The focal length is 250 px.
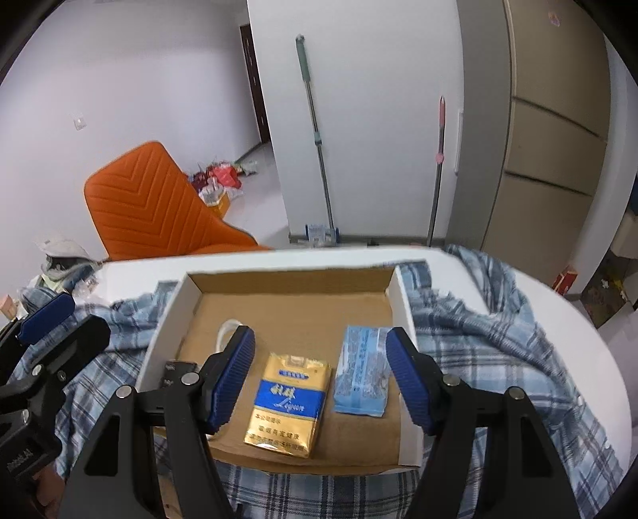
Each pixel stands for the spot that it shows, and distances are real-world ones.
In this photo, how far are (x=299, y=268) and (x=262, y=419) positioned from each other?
149mm

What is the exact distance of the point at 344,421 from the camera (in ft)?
0.569

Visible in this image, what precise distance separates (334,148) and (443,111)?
0.592 metres

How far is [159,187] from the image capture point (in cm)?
70.3

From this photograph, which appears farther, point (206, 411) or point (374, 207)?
point (374, 207)

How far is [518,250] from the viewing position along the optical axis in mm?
730

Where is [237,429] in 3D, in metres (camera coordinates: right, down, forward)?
(-0.071, 0.143, 0.172)

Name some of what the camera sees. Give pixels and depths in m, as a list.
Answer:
- plaid cloth [478,339]: 0.176 m

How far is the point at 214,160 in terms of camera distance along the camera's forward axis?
100.39 inches

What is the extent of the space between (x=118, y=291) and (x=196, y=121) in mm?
2594

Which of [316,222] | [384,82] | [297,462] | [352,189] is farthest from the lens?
[316,222]

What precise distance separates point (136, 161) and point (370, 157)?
40.56 inches

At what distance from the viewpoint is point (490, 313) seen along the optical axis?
22.8 cm

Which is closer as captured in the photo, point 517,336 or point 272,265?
point 517,336

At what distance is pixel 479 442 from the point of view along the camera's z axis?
0.134 metres

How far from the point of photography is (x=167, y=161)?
698mm

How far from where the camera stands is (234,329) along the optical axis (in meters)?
0.228

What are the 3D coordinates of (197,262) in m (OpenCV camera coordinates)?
(-0.190, -0.006, 0.356)
